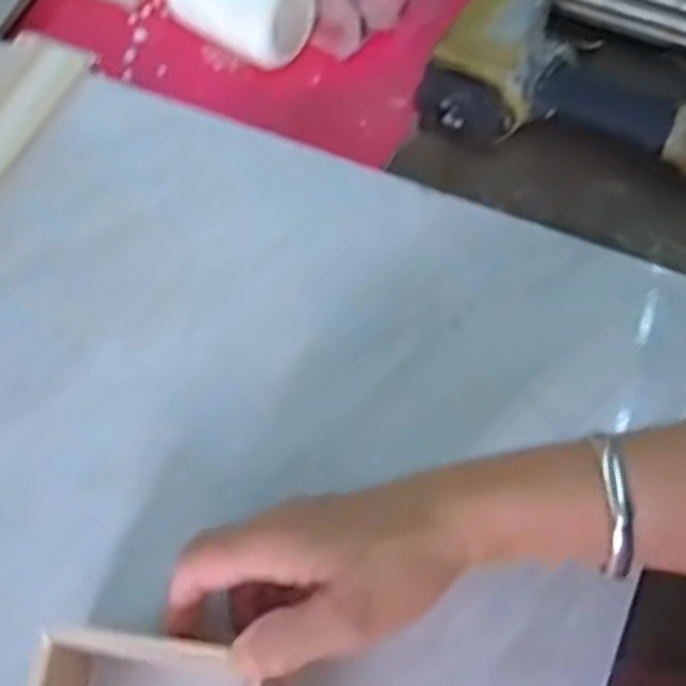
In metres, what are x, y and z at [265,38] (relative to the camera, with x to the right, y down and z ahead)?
(-0.051, -0.201, 0.576)

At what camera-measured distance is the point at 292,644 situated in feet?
1.203

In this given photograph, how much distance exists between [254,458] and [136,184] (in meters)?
0.185

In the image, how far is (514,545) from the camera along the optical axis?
0.373 metres

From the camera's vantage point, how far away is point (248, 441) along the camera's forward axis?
1.623 feet

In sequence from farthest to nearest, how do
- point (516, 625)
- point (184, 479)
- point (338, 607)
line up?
point (184, 479)
point (516, 625)
point (338, 607)

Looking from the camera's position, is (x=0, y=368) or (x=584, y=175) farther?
(x=584, y=175)

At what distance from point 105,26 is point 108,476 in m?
0.341

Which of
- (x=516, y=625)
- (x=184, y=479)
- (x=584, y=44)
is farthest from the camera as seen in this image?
(x=584, y=44)

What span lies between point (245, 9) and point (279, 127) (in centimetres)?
7.9

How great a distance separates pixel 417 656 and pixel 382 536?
9.9 cm

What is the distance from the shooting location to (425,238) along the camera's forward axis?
53.0 cm

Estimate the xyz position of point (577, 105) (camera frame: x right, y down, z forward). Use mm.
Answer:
(140, -142, 528)

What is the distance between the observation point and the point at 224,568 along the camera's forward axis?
15.48 inches

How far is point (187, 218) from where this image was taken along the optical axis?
20.94 inches

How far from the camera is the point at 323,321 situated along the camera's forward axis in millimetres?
515

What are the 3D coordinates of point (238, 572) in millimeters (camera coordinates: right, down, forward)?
(-45, 98, 390)

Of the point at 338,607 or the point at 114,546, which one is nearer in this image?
the point at 338,607

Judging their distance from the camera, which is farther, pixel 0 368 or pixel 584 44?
pixel 584 44

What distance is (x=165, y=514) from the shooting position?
1.586ft

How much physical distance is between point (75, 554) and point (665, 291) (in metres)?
0.351

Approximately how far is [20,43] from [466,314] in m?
0.357

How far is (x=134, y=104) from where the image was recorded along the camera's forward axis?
562 mm
